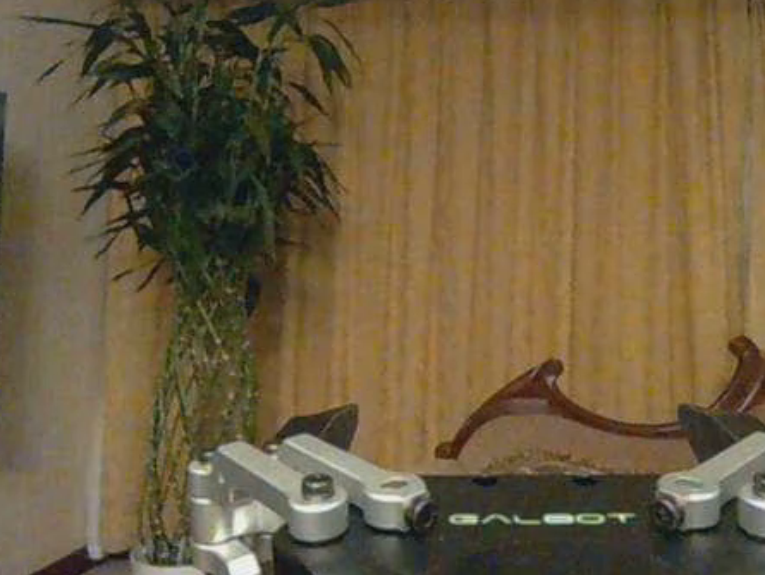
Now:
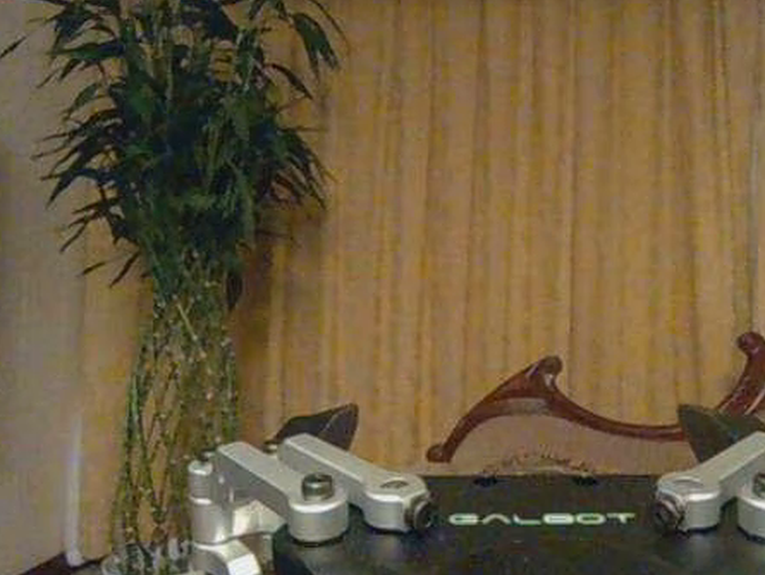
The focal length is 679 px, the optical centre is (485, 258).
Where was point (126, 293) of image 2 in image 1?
[151, 299]
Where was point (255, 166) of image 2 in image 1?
[274, 178]
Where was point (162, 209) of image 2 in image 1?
[188, 220]
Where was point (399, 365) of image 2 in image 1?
[407, 368]
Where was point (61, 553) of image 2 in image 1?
[84, 547]
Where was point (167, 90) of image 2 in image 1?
[193, 108]
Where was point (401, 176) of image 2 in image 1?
[409, 187]
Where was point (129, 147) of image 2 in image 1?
[157, 162]
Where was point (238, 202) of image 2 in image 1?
[258, 213]
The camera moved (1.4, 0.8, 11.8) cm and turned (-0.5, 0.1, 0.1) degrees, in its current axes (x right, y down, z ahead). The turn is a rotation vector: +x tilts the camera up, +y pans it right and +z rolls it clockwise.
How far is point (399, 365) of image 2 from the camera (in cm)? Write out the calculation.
Match in image 1: (407, 368)
Lens distortion: small
Corrected for the turn = (407, 368) rotated by (0.5, -0.1, -0.1) degrees = (406, 362)
Parallax in x = 406 - 399 = 7 px, too small to triangulate
Estimated depth ≈ 249.0 cm
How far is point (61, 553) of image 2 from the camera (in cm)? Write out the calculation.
Match in image 1: (84, 547)
Lens distortion: small
Corrected for the turn = (84, 547) rotated by (0.5, -0.1, -0.1) degrees = (84, 541)
Parallax in x = 84 - 61 = 23 px
Pixels from centre = 84 - 485 = -401 px
Depth = (focal length · move right - pixels from centre · move ahead) / parallax = (679 · 1.4 - (-401) · 11.8) / 23 = (950.6 - (-4731.8)) / 23 = 5682.4 / 23 = 247.1 cm
